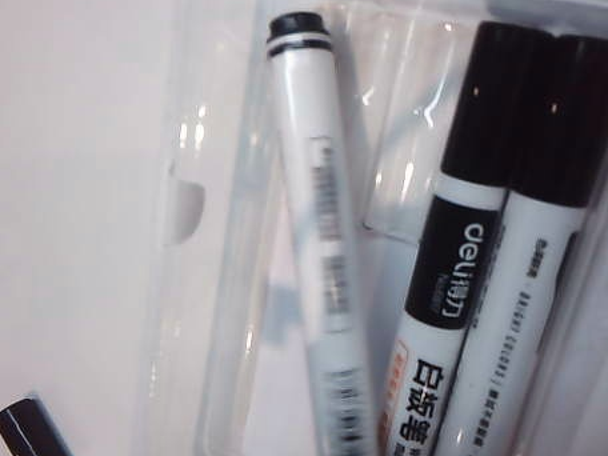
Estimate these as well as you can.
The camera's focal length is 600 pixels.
What's the as-the-crow-flies distance from the spot at pixel (534, 47) to the packaging box at pixel (218, 99)? (Unit: meters)
Taking depth into account, the spot at pixel (534, 47) and the packaging box at pixel (218, 99) are 0.088 m apart.
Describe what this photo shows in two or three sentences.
A clear plastic box on a pale surface holds three white-and-black markers. Two lie side by side on the right with their black ends at the top, and a third lies apart to their left. The tip of another black object shows at the bottom left corner, outside the box.
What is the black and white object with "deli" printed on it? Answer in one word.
Marker
what depth is the spot at pixel (535, 211) at
(Unit: meters)
The range from the camera to the spot at pixel (535, 211) is 0.115 m.
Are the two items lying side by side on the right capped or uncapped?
Capped
